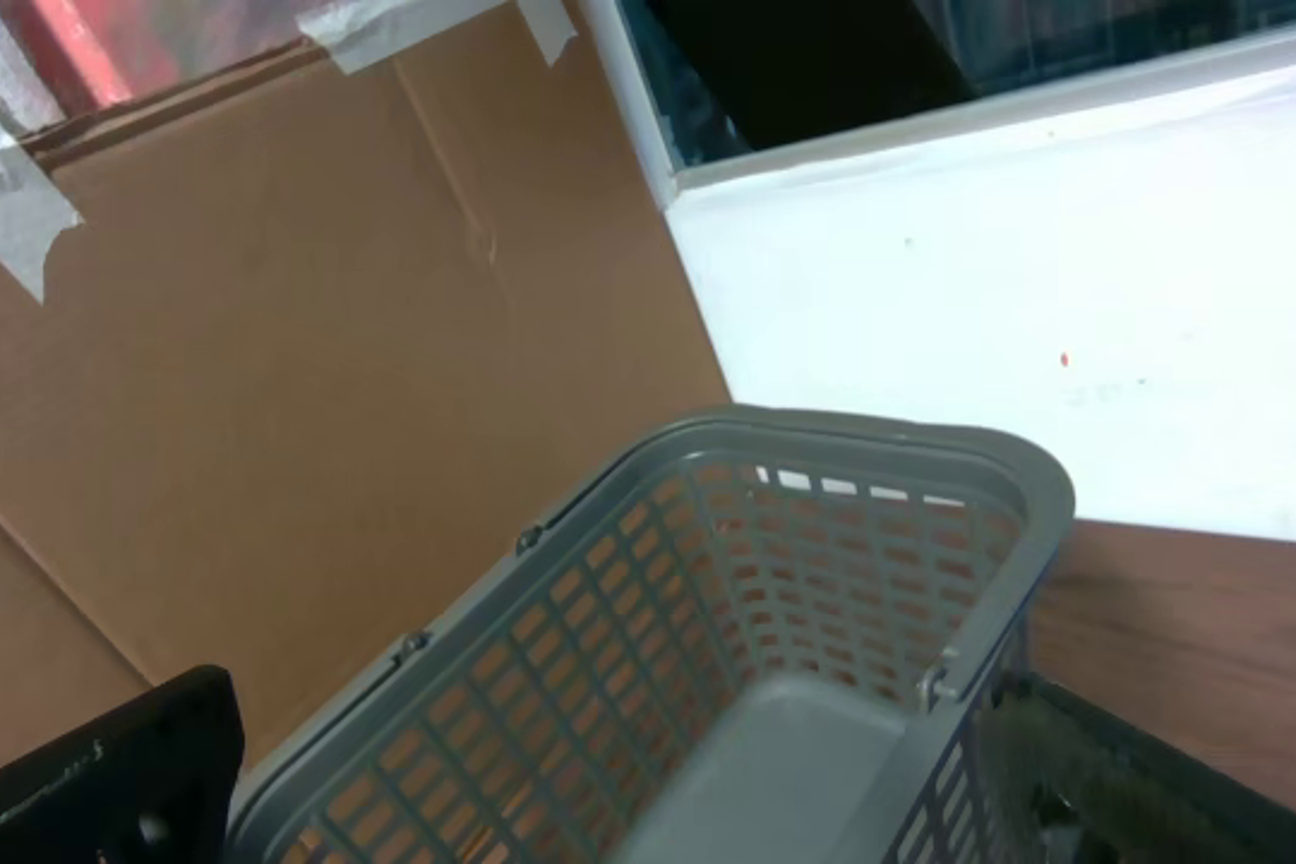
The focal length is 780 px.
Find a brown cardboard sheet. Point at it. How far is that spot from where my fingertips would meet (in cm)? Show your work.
Where the fingertips would meet: at (595, 709), depth: about 9.5 cm
Brown cardboard sheet: at (366, 327), depth: about 57.2 cm
Ahead = object depth - fingertip depth = 57.2 - 9.5 = 47.7 cm
Right of the fingertips: about -17.4 cm
Down from the fingertips: about -11.2 cm
Straight-line distance = sqrt(ahead^2 + right^2 + down^2) = sqrt(47.7^2 + (-17.4)^2 + (-11.2)^2) = 52.0 cm
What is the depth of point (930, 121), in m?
0.627
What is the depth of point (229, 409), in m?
0.508
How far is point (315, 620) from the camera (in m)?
0.558
